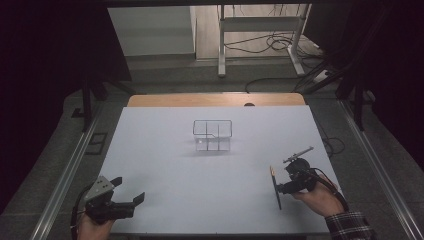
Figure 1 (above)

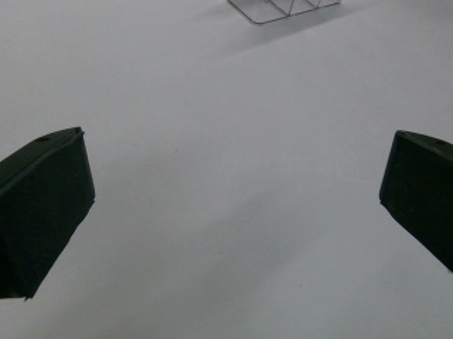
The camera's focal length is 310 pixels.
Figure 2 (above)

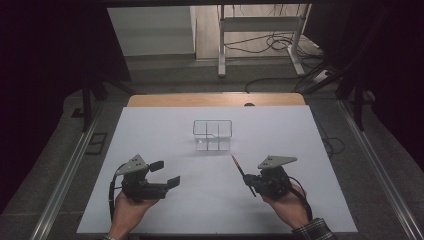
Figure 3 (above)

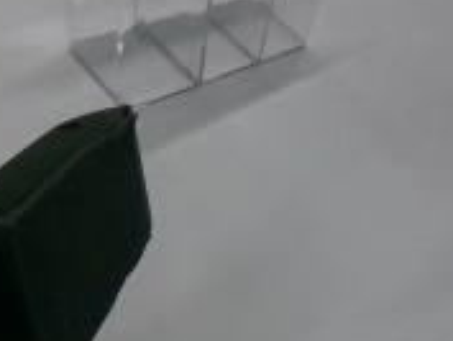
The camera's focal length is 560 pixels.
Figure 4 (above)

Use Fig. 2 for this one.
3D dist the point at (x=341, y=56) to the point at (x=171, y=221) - 23.1 cm.
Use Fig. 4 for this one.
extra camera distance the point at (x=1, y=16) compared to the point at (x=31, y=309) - 25.1 cm.
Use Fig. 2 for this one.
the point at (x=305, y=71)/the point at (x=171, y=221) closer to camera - The point at (x=171, y=221).
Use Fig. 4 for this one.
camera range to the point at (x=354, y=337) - 21.9 cm.
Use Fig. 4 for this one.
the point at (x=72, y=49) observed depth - 31.0 cm.
